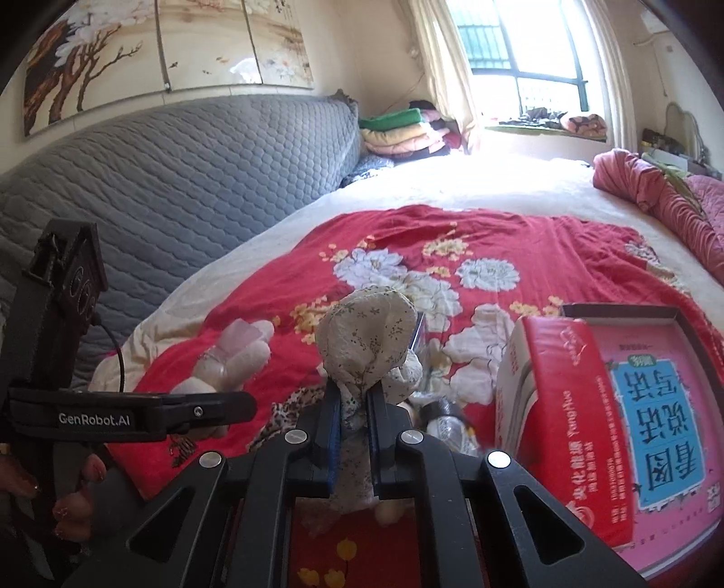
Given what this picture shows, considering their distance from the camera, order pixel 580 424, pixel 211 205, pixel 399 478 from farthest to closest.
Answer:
1. pixel 211 205
2. pixel 580 424
3. pixel 399 478

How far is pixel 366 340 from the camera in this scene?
106 mm

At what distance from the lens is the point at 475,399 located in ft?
0.77

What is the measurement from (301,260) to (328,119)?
1.23 m

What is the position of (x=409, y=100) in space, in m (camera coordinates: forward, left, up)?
(2.107, -0.506, 2.022)

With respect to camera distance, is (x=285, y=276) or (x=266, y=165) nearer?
(x=285, y=276)

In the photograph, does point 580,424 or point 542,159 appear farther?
point 542,159

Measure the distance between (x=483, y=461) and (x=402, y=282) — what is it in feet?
1.27

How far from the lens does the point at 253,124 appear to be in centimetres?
85.1

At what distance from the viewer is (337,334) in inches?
4.09

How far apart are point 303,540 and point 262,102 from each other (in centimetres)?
134.8

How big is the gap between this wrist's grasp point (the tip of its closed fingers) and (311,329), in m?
0.26

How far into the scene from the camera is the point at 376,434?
8.2 centimetres

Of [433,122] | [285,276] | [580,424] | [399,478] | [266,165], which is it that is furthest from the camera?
[433,122]

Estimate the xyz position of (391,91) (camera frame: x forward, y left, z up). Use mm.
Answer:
(2115, -338, 2142)

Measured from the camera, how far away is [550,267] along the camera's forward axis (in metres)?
0.38

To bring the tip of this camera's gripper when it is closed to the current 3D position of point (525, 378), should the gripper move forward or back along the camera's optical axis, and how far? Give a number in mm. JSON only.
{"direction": "forward", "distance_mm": 25}

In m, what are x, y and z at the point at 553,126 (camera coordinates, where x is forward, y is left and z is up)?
(1.836, -1.991, 1.859)

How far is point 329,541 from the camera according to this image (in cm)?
15.5

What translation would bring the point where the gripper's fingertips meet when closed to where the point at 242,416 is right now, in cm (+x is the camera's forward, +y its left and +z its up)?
(1.3, 6.6, -2.4)

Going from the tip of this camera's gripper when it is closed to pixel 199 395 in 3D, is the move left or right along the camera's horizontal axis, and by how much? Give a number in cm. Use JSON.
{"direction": "left", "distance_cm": 8.3}

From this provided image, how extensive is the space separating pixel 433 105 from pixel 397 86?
1.357 ft

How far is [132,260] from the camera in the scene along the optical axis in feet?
1.66

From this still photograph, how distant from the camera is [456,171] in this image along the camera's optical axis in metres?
1.12

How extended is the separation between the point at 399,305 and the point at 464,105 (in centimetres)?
272.7

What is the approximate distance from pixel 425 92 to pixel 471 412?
9.379ft

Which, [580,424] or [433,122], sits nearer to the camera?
[580,424]
